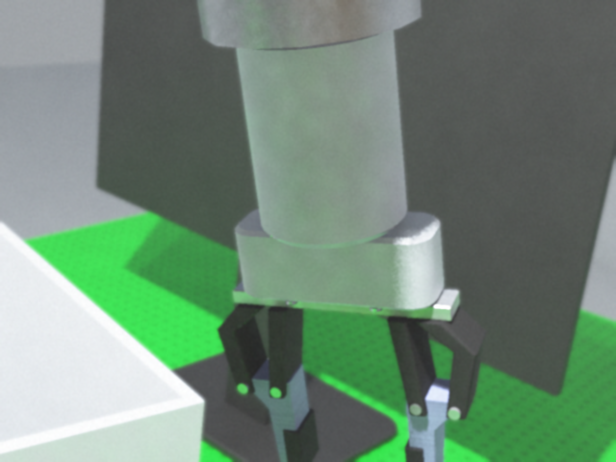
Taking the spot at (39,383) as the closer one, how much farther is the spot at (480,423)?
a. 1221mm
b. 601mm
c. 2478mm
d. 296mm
d. 296mm
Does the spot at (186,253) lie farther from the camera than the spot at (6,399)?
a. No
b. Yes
b. Yes
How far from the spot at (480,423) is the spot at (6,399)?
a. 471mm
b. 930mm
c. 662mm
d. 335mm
a. 471mm
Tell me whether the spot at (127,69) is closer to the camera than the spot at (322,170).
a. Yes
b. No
b. No
